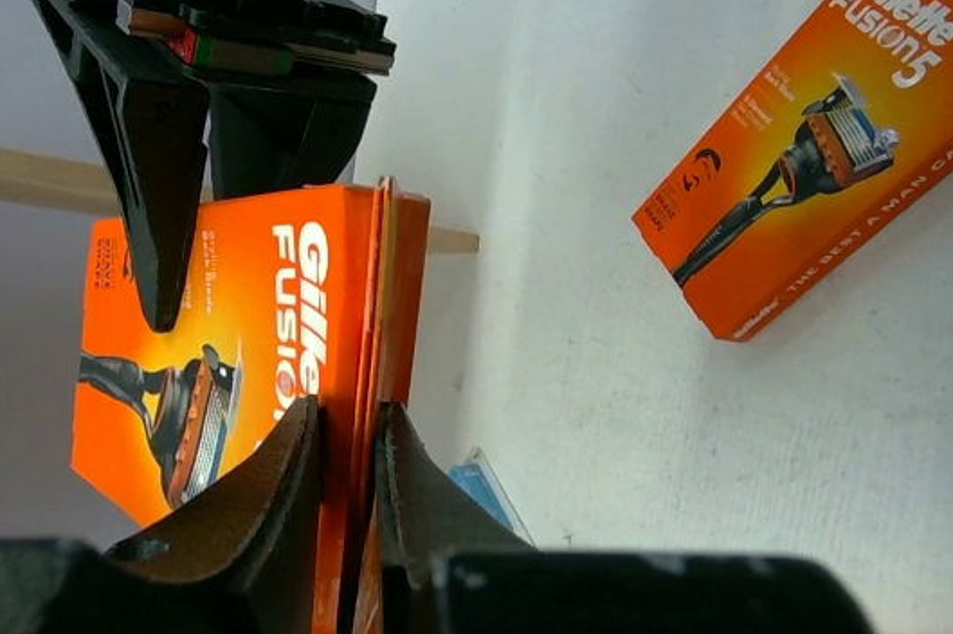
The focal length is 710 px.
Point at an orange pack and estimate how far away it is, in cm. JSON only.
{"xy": [278, 325], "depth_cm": 16.6}
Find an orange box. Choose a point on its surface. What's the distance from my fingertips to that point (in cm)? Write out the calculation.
Where the fingertips would meet: at (355, 410), depth ≈ 14.9 cm
Orange box: at (842, 132), depth ≈ 33.0 cm
Ahead = object depth - fingertip depth = 33.0 - 14.9 = 18.1 cm
Right of the fingertips ≈ 22.3 cm
Down from the fingertips ≈ -11.0 cm
Total distance = sqrt(ahead^2 + right^2 + down^2) = sqrt(18.1^2 + 22.3^2 + (-11.0)^2) = 30.8 cm
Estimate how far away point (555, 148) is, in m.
0.53
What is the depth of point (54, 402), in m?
0.70
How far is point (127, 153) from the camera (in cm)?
19.4
